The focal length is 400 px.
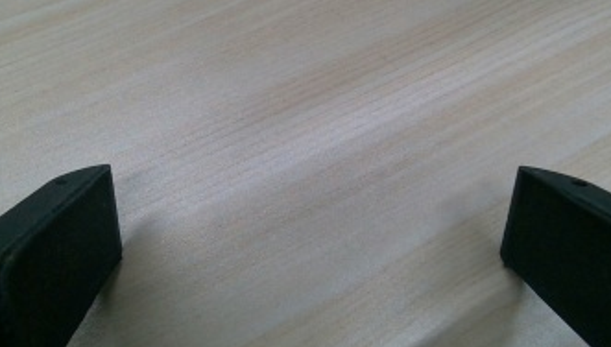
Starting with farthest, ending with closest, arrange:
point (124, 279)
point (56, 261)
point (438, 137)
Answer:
point (438, 137) → point (124, 279) → point (56, 261)

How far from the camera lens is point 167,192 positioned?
4.06 inches

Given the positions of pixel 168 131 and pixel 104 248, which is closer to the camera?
pixel 104 248

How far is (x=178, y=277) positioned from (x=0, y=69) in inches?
3.45

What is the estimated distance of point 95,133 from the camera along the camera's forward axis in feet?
0.35

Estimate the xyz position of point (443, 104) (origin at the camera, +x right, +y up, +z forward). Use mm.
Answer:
(40, 20, 120)

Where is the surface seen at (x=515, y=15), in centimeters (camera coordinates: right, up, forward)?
(6.9, 5.2, 13.6)

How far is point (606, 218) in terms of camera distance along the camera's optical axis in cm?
6.7

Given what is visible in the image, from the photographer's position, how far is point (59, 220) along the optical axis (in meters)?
0.07

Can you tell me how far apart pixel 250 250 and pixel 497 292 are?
2.35 inches

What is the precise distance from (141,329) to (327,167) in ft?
0.20

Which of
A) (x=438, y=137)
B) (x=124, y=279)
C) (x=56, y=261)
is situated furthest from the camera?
(x=438, y=137)

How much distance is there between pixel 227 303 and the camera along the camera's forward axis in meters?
0.09

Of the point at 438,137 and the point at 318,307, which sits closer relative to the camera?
the point at 318,307

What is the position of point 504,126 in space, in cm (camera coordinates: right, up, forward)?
(5.6, 1.4, 11.8)

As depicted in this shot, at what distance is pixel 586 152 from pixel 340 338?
86mm

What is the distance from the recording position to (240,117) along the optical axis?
0.373 feet

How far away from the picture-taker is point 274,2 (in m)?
0.13

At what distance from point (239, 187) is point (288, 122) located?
24 millimetres

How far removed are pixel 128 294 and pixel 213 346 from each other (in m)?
0.02

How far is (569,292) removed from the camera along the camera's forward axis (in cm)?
7.5

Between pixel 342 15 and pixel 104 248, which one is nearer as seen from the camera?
pixel 104 248

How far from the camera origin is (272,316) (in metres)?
0.09
